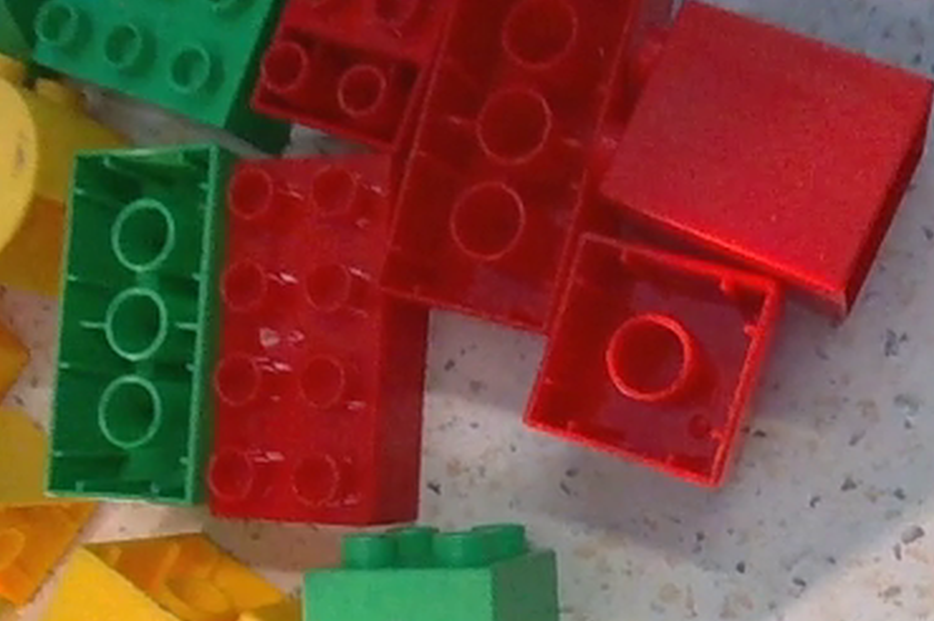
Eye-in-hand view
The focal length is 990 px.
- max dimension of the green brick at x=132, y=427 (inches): 2.4
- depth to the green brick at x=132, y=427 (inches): 7.0
